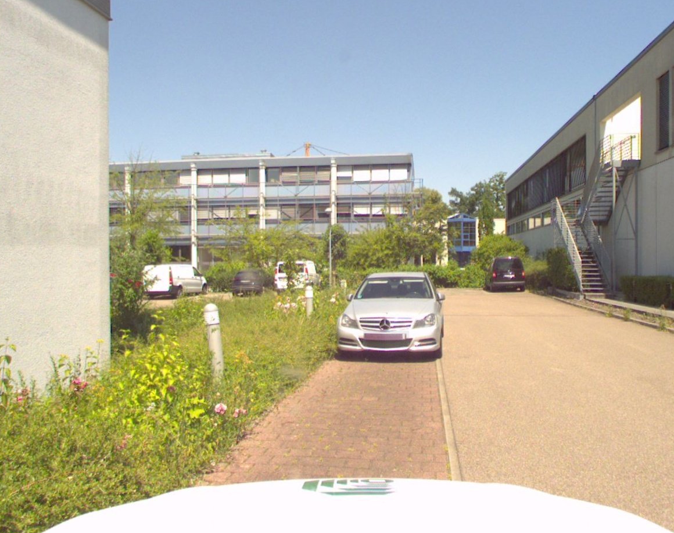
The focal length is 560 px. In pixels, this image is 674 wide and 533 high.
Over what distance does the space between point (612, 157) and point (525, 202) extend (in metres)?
26.2

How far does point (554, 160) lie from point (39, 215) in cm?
3409

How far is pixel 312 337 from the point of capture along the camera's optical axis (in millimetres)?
9303

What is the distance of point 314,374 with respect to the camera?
8.14 metres

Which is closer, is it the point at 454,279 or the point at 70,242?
the point at 70,242

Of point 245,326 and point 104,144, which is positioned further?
point 104,144

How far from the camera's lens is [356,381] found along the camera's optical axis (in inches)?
306

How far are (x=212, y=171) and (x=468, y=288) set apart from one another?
82.9 feet

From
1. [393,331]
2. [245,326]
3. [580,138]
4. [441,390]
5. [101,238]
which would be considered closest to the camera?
[441,390]

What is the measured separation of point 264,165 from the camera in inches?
1842

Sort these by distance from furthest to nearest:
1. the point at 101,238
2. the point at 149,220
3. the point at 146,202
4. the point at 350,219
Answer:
1. the point at 350,219
2. the point at 149,220
3. the point at 146,202
4. the point at 101,238

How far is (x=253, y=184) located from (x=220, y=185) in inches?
115

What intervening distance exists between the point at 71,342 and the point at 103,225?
90.5 inches

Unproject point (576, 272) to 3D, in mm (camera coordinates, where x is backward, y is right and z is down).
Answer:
(-22500, 9600, 225)

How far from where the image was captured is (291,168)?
154 feet

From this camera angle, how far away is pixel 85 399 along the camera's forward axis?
5.37 meters

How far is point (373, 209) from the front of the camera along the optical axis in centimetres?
4583

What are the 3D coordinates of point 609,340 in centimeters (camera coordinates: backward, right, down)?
(-1141, 554, 148)

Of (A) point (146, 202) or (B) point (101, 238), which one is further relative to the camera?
(A) point (146, 202)

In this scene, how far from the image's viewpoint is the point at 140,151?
4153 cm

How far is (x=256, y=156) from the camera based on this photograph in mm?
54822

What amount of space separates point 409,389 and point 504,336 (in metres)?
5.78

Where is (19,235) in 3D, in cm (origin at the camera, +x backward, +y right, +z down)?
(-870, -488, -46)
